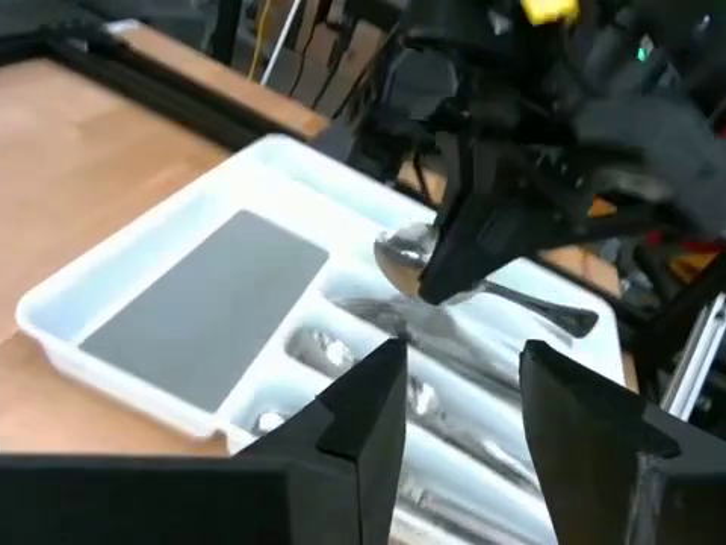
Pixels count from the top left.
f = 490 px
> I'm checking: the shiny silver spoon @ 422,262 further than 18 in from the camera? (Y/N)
N
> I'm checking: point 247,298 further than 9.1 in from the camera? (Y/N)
Y
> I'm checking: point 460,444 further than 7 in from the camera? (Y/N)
Y
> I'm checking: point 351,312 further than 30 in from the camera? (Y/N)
N
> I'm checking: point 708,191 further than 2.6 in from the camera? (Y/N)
Y
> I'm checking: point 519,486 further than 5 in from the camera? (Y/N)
Y
